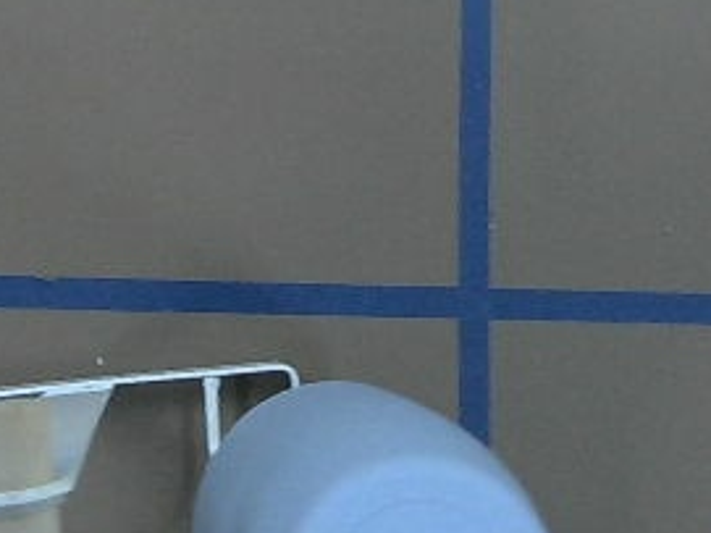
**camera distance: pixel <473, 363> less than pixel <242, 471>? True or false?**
False

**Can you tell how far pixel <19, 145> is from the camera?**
367 mm

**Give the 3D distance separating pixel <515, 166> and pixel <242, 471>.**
161 mm

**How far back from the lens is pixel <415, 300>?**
385 mm

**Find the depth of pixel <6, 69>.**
366 mm

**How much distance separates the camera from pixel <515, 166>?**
388 mm

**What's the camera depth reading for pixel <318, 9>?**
379 mm

